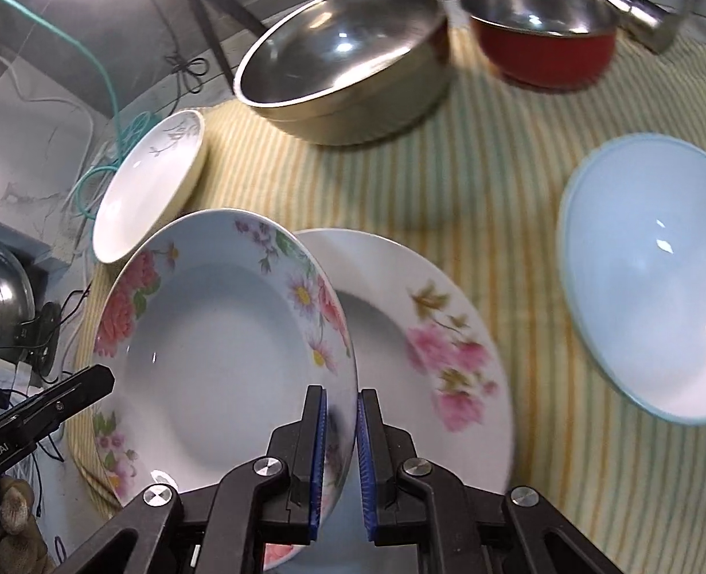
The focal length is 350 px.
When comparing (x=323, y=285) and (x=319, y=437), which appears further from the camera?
(x=323, y=285)

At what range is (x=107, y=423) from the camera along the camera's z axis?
0.165 metres

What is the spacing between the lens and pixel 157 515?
53mm

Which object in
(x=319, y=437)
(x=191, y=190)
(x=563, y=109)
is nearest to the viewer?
(x=319, y=437)

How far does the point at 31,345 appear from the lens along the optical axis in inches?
17.58

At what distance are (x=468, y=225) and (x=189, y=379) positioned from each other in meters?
0.173

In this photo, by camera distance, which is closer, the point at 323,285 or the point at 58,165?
the point at 323,285

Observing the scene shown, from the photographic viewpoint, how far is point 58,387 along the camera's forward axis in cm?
13.9

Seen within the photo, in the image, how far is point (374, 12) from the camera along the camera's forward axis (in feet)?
0.667

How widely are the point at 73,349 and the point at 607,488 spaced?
1.928 feet

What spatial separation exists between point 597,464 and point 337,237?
16.9 cm

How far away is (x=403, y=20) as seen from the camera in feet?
0.635

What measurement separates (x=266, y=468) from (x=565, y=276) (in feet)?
0.348

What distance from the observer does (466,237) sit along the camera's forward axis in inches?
7.08

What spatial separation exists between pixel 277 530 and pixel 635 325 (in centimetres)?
16.3

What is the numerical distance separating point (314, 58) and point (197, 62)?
0.246 metres

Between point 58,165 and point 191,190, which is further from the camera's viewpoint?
point 58,165

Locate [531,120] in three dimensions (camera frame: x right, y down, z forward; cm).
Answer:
(11.3, -10.6, 18.5)

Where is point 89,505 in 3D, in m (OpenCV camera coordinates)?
(-0.321, 0.263, 0.278)

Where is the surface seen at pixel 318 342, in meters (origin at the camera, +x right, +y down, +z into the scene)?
(-0.013, 0.021, 0.136)

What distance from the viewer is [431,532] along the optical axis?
5.6cm

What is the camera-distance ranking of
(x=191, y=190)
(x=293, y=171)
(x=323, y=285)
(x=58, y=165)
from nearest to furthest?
(x=323, y=285)
(x=293, y=171)
(x=191, y=190)
(x=58, y=165)

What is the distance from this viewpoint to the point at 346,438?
4.38 inches
